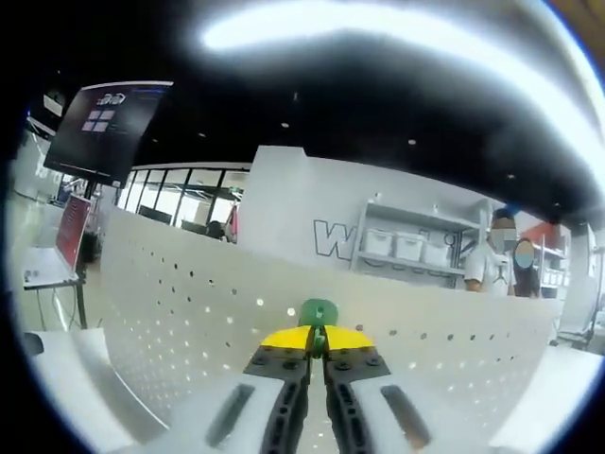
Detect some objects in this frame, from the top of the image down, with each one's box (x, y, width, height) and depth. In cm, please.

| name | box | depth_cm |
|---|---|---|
| white metal shelf | [367, 201, 113, 31] | 200.6 |
| black monitor | [137, 205, 35, 20] | 194.2 |
| white storage bin | [364, 229, 29, 27] | 195.1 |
| white storage bin | [395, 232, 30, 29] | 184.6 |
| white storage bin | [422, 242, 28, 25] | 182.6 |
| white metal shelf | [358, 252, 106, 24] | 189.2 |

